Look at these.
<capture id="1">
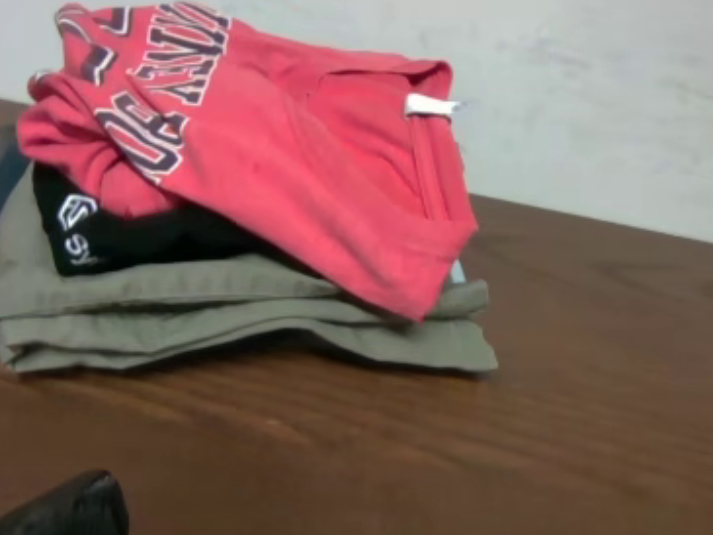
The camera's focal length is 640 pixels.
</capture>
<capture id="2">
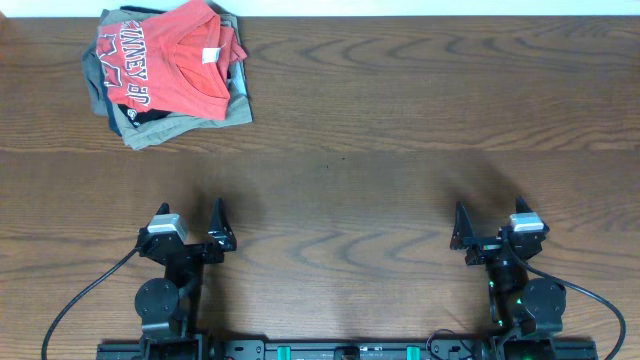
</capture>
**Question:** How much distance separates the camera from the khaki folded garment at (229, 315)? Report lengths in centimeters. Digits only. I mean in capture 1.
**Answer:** 32.7

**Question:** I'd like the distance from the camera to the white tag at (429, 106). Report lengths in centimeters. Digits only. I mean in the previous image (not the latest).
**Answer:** 36.0

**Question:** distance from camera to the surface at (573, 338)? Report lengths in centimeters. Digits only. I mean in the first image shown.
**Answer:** 42.8

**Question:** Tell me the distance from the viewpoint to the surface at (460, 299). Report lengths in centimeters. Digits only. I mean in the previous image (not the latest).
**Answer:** 37.6

